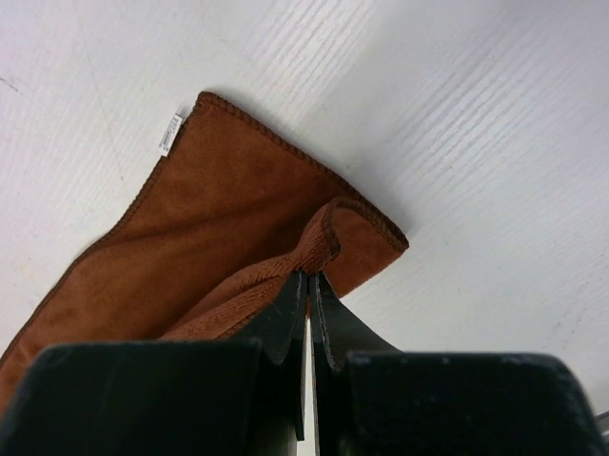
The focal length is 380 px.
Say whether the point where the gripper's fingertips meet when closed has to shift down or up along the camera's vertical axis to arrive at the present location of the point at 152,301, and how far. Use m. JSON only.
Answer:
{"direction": "down", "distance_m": 0.031}

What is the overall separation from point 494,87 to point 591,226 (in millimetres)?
92

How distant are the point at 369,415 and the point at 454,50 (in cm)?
17.7

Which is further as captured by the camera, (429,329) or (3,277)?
(3,277)

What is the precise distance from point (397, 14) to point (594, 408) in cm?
28.0

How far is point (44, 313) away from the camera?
0.29m

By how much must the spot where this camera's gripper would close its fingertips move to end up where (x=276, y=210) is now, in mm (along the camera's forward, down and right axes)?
(70, -32, -19)

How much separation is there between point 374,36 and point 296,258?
0.351 ft

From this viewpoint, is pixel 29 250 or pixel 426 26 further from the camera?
pixel 29 250

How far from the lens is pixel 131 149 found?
0.705ft

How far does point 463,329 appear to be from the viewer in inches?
9.37

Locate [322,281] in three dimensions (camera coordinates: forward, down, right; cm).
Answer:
(12.8, 1.6, 0.3)

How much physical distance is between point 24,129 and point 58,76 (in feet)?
0.15

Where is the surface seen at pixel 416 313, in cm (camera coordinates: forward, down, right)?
(23.9, 5.1, 6.6)

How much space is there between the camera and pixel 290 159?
0.661 feet

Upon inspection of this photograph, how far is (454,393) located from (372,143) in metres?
0.17

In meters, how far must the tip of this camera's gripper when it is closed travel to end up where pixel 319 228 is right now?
0.03

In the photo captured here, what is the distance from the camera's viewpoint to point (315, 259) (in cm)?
15.8

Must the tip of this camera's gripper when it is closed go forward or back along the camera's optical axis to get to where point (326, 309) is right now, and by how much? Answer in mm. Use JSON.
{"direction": "back", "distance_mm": 48}

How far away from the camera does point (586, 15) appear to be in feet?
0.50

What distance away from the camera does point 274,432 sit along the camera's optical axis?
5.5cm

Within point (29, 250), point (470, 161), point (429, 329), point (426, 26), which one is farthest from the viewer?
point (29, 250)

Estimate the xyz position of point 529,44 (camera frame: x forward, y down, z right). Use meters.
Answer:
(0.161, -0.083, 0.095)

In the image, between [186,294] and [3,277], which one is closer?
[186,294]

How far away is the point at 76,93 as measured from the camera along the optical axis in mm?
204

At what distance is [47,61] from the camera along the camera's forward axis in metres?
0.20

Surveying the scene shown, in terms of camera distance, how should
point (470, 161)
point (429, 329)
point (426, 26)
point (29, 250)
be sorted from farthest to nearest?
1. point (29, 250)
2. point (429, 329)
3. point (470, 161)
4. point (426, 26)
